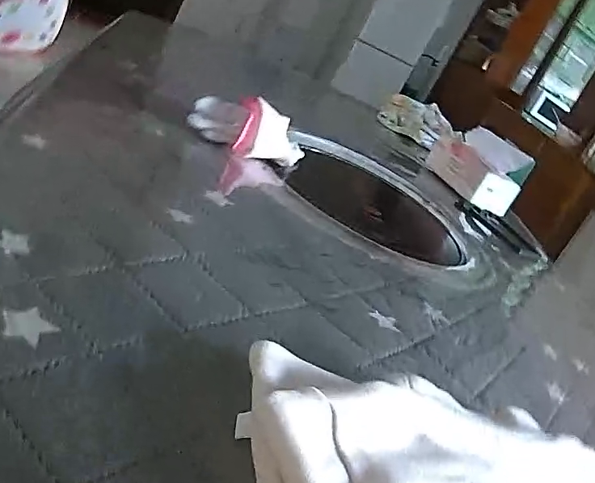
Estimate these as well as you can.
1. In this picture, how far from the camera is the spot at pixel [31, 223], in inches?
Approximately 12.0 inches.
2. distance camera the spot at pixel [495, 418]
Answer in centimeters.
Estimated at 32.4 centimeters.
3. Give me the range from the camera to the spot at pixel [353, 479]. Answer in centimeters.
That's 22.0 centimeters.
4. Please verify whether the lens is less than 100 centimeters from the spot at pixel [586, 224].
nope
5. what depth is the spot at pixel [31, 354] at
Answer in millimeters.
224 millimeters or so.
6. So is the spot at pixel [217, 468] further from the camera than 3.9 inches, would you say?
yep
